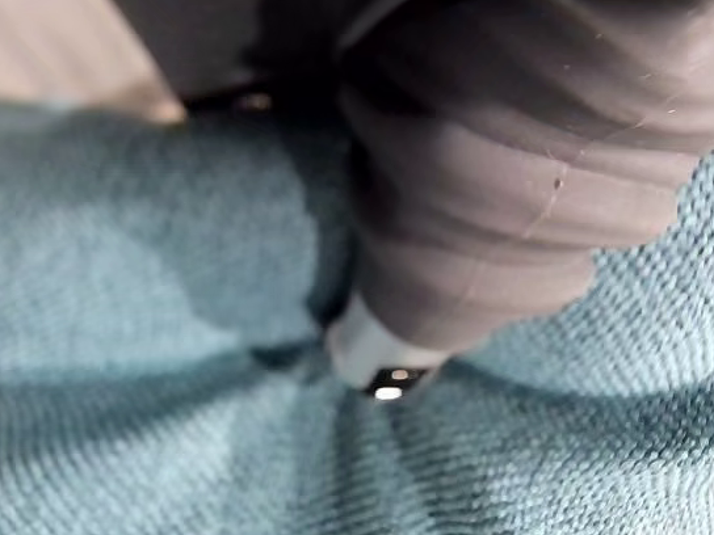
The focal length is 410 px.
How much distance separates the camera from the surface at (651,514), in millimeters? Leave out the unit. 74
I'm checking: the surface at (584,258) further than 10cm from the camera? No
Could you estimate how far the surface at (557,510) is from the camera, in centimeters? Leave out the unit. 7.3
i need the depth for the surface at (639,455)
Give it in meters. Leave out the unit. 0.075
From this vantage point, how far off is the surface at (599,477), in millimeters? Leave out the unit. 75
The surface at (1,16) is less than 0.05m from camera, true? No
